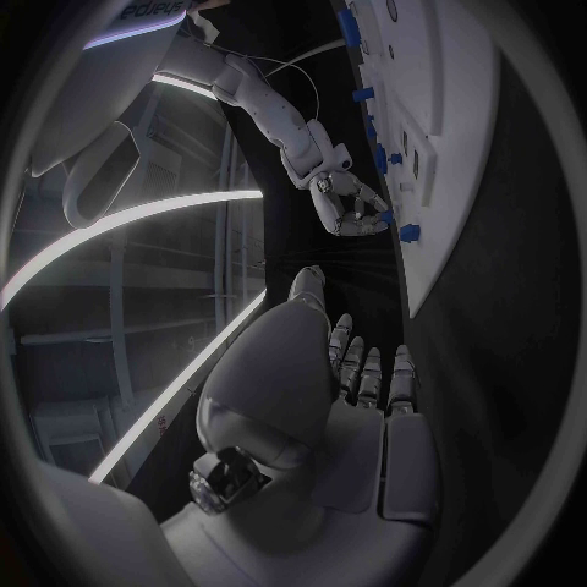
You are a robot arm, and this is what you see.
> The point at (212,137) vs the point at (339,291), which is nearer the lens?
point at (339,291)
> The point at (428,154) vs the point at (234,111), which is nearer the lens?
point at (428,154)
> The point at (149,291) vs the point at (199,314), which is nearer the lens?
point at (149,291)
> How far away does the point at (210,243) sit from the point where this was shot? Answer in m.
2.33
